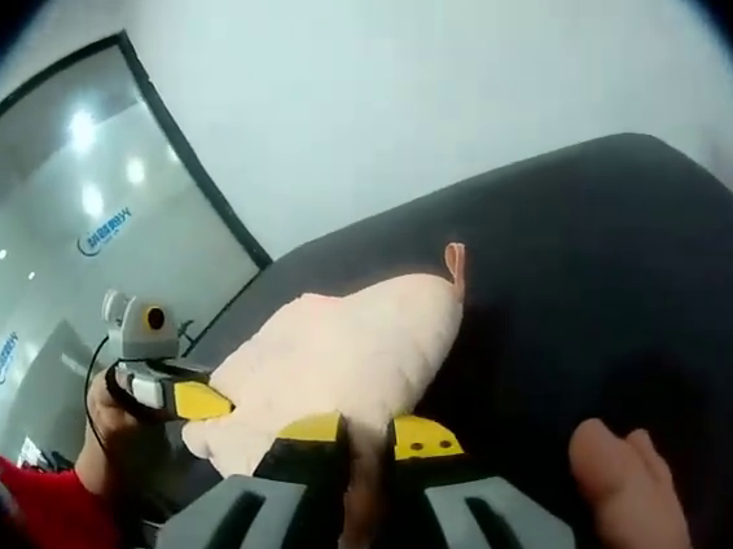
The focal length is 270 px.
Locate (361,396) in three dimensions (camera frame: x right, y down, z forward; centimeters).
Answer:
(-0.2, 5.2, 10.8)

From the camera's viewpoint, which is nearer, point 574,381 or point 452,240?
point 574,381

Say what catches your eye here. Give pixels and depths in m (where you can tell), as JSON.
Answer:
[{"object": "glass wall", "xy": [75, 223]}, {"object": "black table", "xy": [606, 275]}, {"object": "towel", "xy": [347, 359], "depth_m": 0.124}, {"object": "small tag", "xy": [455, 259]}]

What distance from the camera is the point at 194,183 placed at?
35.92 inches

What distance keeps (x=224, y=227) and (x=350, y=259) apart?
0.766 m

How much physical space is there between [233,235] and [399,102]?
0.833 m

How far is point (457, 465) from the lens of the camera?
63 millimetres

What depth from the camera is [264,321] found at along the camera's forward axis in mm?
487

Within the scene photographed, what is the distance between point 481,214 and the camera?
34.2 cm

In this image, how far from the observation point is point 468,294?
0.227m

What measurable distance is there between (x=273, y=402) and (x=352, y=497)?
7.2cm

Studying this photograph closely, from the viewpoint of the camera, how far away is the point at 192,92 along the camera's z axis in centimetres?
66.5

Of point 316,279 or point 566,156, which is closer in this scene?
point 566,156

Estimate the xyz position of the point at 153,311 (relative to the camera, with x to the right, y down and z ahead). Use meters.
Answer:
(-0.218, 0.035, 0.215)

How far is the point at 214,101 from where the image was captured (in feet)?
2.175

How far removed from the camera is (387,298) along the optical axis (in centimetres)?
14.5

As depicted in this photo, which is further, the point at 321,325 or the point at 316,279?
the point at 316,279
